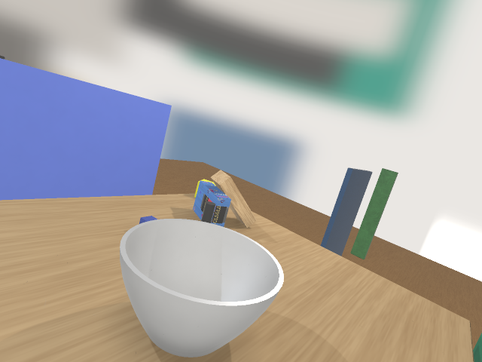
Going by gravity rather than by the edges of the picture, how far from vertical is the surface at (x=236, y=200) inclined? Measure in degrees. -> 1
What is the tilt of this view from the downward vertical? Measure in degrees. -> 79
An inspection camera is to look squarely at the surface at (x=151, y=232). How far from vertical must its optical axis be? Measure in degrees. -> 77
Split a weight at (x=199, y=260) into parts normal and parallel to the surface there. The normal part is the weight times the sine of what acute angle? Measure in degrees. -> 25
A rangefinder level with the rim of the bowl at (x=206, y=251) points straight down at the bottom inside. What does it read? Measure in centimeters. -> 8.8
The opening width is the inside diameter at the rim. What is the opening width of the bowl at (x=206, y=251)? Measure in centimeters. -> 16.4
